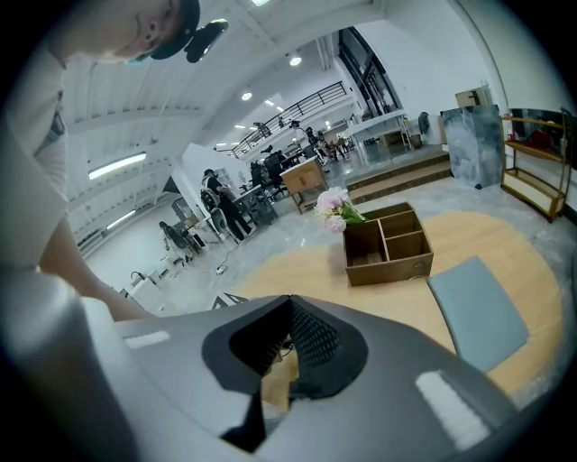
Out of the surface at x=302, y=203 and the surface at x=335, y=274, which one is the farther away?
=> The more distant is the surface at x=302, y=203.
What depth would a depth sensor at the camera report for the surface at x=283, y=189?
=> Roughly 10.6 feet.
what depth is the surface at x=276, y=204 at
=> Estimated at 9.1 feet.
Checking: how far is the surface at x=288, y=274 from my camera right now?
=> Roughly 1.6 feet from the viewpoint.
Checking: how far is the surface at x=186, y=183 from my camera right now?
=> The camera is 9.8 feet from the surface at x=186, y=183.
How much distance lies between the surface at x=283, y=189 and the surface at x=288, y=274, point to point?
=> roughly 9.8 feet
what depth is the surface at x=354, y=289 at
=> Close to 1.0 feet.
